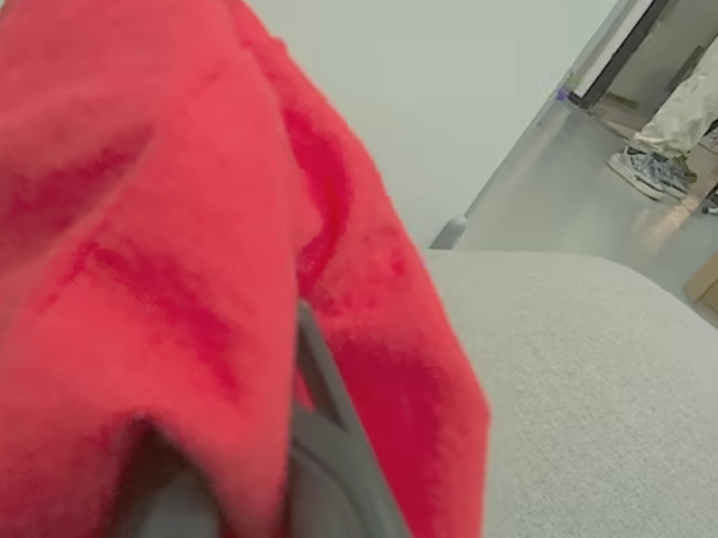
The photo places the spot at pixel x=708, y=80 at a depth of 3.264 m.
The spot at pixel x=522, y=95 has a depth from the camera of 1.056 m.
The spot at pixel x=420, y=110 lies at roughly 0.949 m from the camera.
Measured from the camera, the spot at pixel x=580, y=134 is 3.810 m away.
